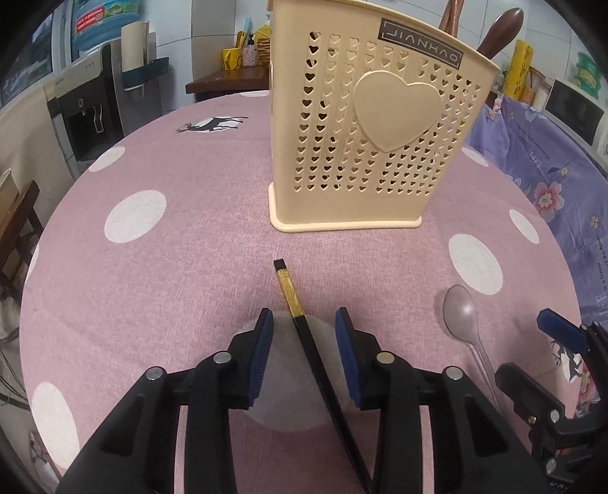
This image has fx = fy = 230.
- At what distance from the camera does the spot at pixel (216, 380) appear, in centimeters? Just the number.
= 6.5
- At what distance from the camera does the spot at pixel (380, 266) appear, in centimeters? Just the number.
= 16.1
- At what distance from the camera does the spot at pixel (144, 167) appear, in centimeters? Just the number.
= 22.1
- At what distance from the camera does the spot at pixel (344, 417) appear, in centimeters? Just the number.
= 9.8
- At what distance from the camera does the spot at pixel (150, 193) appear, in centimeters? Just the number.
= 19.0
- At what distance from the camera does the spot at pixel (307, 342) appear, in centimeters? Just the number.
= 12.0
